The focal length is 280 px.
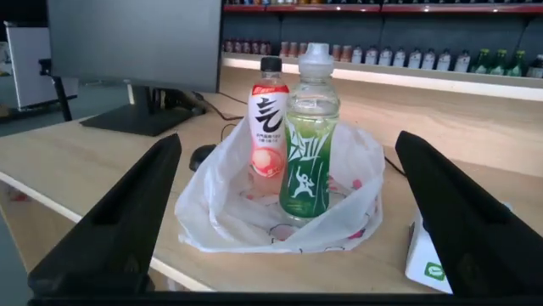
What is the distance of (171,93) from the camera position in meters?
0.87

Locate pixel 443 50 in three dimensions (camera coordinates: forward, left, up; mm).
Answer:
(1775, -1111, 654)

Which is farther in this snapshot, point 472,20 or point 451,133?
point 472,20

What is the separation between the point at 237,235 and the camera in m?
0.34

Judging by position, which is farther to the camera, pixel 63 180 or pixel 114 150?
pixel 114 150

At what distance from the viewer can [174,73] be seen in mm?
674

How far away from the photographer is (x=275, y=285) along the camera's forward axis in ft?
1.00

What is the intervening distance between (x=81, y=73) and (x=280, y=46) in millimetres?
1676

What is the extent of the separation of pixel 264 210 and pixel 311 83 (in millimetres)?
195

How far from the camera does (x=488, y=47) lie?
1.68m

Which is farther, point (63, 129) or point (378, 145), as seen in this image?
point (63, 129)

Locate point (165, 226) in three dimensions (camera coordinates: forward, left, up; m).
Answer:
(0.387, 0.144, -0.102)

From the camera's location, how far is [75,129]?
2.326 ft

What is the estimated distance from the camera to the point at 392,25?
1.84 metres

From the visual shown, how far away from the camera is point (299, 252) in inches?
13.48

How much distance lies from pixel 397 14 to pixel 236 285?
1999mm

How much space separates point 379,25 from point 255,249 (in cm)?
197.7
